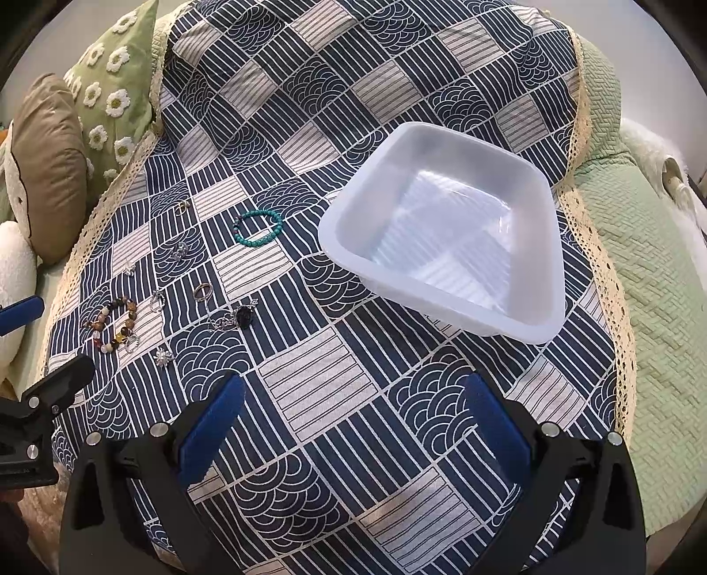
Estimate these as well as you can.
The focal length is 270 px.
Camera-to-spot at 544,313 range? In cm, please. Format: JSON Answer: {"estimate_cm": 17.6}
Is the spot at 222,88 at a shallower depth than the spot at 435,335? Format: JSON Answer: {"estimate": false}
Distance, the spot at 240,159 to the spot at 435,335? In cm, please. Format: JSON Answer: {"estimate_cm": 38.7}
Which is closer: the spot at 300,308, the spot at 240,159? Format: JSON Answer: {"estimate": "spot at 300,308"}
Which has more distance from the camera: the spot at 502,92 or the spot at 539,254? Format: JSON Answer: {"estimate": "spot at 502,92"}
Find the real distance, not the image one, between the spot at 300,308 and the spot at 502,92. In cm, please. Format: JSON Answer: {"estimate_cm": 38.9}
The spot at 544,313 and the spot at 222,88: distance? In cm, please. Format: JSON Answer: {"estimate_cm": 49.5}
